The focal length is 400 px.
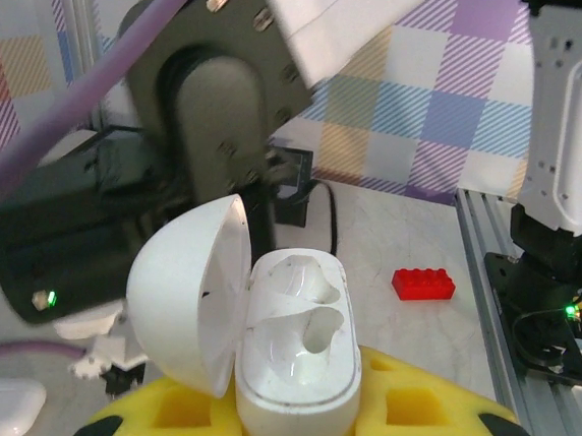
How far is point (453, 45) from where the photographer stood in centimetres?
62.6

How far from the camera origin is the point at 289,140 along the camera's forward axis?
30.13 inches

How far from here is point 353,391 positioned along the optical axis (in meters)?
0.057

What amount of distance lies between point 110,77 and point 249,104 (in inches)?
1.83

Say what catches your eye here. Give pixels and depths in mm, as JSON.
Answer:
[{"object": "open case", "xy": [296, 354], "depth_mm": 64}, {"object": "red toy brick", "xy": [422, 283], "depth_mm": 451}]

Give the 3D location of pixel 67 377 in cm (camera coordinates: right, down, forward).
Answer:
(-18.3, 13.1, 32.6)

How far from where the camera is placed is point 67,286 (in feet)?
0.556

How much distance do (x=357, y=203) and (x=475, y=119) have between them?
0.828 feet

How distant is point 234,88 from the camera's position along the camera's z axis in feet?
0.450

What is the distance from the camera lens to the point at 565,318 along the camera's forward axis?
0.433 metres

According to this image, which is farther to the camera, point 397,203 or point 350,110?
point 350,110

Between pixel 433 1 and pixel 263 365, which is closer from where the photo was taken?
pixel 263 365

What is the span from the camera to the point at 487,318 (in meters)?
0.440

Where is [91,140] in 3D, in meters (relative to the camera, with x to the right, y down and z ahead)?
(-0.314, -0.122, 0.629)

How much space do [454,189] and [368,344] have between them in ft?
1.463

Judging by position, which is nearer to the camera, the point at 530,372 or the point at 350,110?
the point at 530,372

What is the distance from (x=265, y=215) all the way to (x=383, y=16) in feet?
0.335

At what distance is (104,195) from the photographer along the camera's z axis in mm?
164
